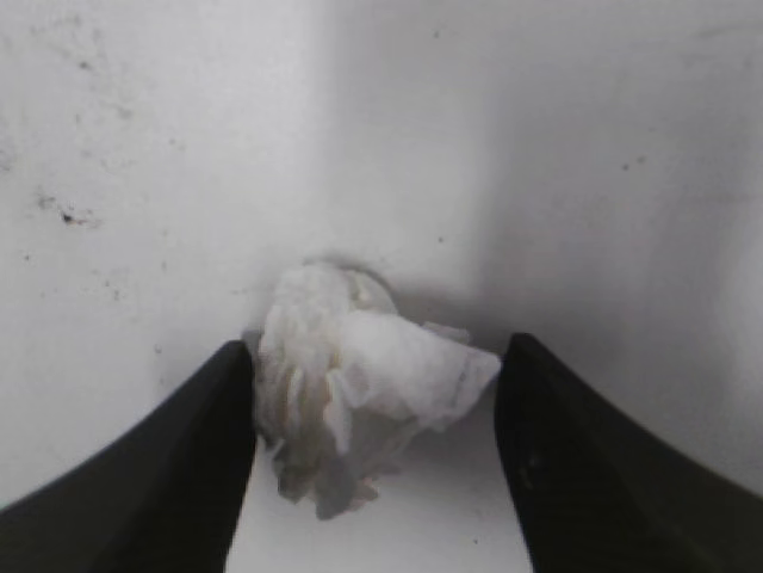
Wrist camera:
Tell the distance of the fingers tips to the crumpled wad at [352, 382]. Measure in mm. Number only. 15
